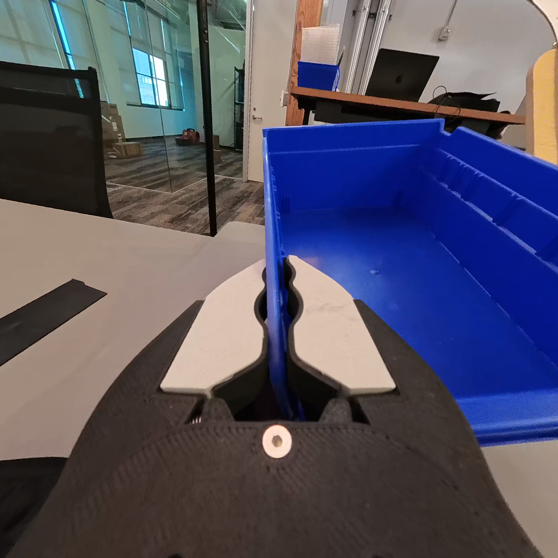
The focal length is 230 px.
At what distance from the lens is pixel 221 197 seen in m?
3.07

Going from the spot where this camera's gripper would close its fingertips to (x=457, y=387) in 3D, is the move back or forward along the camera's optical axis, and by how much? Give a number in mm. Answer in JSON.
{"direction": "forward", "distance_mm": 20}

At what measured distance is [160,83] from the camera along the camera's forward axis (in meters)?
4.79

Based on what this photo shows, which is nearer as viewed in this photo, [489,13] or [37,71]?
[37,71]

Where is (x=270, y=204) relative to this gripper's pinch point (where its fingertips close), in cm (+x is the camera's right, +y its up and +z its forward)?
(-0.6, 4.0, 1.7)

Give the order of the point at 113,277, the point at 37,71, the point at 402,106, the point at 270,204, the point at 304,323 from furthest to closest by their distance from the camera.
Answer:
the point at 402,106
the point at 37,71
the point at 113,277
the point at 270,204
the point at 304,323

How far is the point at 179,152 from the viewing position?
490.8 centimetres

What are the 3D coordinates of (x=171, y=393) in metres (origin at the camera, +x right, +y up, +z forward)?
(-0.028, -0.030, 0.062)

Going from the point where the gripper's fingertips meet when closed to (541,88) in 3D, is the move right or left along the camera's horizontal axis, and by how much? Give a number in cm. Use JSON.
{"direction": "right", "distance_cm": 31.5}

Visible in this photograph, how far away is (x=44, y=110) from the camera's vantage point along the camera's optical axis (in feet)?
2.32

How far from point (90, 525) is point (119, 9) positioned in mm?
7128

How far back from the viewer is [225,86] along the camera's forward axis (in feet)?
14.32

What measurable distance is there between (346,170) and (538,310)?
230 mm

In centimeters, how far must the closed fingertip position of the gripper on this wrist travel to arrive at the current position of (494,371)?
17.5

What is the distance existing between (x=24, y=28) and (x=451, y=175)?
6.36 m

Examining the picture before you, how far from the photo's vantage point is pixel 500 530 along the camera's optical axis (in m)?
0.04

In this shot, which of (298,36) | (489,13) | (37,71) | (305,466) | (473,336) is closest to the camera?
(305,466)

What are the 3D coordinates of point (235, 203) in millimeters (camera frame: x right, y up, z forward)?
(-538, 930, 2897)

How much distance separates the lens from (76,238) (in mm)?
487

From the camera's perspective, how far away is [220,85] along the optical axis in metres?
4.36

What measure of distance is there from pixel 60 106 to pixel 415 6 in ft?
14.51

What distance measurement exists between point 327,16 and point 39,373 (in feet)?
13.51

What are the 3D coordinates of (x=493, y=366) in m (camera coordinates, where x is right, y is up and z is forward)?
(0.157, -0.064, 0.171)

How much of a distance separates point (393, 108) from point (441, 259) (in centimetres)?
138.3

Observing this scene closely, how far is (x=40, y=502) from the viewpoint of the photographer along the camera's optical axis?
118 millimetres

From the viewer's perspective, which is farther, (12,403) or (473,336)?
(12,403)

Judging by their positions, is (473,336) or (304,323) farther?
(473,336)
